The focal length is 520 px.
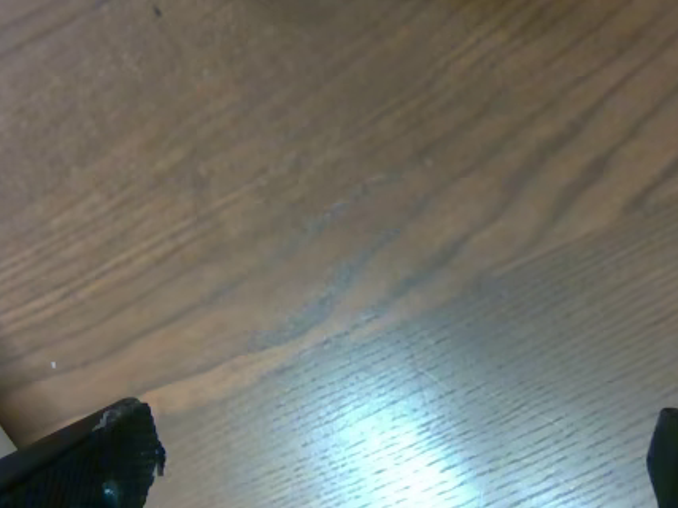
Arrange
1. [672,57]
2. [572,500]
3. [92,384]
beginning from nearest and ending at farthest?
[672,57] → [572,500] → [92,384]

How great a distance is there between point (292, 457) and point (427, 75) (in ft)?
0.66

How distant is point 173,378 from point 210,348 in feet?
0.09

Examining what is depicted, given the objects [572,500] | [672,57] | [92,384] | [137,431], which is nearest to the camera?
[137,431]

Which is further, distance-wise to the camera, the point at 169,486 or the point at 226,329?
the point at 169,486

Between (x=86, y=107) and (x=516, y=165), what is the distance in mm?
203

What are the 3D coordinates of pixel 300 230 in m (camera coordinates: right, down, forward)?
(-0.017, -0.011, 0.248)

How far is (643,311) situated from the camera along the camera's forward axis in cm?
22.4

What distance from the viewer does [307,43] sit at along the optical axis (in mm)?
233

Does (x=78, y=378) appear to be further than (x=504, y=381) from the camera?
Yes

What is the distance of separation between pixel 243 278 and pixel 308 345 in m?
0.04

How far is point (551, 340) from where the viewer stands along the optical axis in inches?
9.23

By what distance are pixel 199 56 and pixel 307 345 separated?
14.4 cm

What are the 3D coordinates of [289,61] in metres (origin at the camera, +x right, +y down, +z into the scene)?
(-0.021, -0.087, 0.236)

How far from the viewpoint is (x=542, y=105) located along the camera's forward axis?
218mm

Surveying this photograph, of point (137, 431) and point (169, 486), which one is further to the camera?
point (169, 486)

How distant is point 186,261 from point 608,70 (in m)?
0.21

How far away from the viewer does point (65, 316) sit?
0.28 meters

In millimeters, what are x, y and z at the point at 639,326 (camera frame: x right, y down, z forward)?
(140, 34, 226)

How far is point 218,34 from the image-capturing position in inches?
9.43

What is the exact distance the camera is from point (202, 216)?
0.26 metres

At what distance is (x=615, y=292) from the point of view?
0.739 feet

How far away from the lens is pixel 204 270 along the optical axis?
26.0cm
